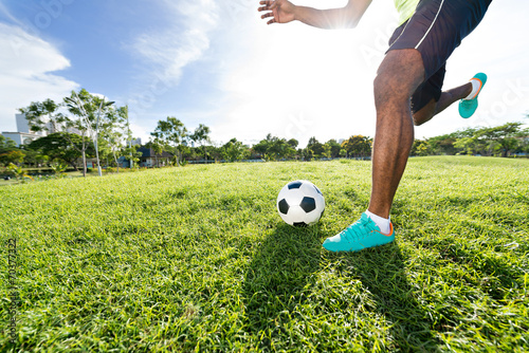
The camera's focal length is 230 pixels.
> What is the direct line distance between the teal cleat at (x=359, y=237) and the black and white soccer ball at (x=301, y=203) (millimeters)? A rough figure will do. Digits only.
291
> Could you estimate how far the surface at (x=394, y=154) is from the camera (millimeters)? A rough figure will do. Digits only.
815
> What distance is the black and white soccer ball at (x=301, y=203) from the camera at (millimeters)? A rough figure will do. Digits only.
1054
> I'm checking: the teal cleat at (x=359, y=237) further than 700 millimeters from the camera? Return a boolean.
True
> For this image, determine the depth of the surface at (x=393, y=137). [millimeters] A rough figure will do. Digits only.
813
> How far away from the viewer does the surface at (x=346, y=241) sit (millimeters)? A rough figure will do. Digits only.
861
